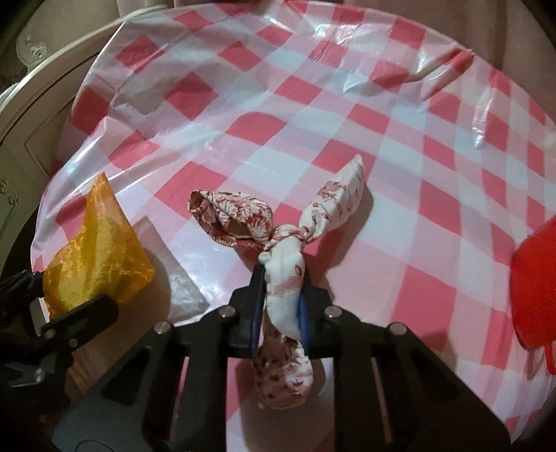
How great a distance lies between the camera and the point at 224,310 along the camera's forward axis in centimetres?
7.8

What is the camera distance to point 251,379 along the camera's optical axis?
0.100 metres

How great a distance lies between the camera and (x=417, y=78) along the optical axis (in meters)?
0.242

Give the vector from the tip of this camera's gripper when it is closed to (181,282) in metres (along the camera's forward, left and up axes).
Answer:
(0.005, 0.071, -0.009)

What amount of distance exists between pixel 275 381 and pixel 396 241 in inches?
5.22

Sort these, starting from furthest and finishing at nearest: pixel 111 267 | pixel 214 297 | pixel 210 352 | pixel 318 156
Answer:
pixel 318 156, pixel 214 297, pixel 111 267, pixel 210 352

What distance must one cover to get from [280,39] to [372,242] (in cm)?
38.6

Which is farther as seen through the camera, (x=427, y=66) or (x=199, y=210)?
(x=427, y=66)

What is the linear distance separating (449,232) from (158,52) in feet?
1.363

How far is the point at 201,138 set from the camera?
0.225 metres

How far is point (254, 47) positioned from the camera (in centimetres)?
27.9

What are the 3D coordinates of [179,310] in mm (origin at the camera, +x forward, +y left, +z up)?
(123, 68, -63)

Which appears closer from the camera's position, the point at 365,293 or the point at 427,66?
the point at 365,293

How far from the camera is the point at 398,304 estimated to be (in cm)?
12.4

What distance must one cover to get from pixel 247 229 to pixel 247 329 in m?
0.055

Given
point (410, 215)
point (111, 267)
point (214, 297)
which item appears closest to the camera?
point (111, 267)

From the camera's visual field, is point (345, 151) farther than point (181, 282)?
Yes

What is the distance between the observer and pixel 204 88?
243 mm

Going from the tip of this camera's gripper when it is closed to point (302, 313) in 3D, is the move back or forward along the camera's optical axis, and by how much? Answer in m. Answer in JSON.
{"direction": "back", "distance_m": 0.047}

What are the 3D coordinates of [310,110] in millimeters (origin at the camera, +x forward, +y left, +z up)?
(260, -40, 143)

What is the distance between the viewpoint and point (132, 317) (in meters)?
0.116

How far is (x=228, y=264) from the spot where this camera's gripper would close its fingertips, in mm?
40

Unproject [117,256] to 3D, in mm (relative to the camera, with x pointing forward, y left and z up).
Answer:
(90, 88, -21)

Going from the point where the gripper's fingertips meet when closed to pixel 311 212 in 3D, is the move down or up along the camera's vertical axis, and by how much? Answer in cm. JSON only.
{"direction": "up", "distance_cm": 3.9}

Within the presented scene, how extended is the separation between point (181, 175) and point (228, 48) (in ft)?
0.772

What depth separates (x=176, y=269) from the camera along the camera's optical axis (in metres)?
0.140

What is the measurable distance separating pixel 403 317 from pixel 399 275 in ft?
0.106
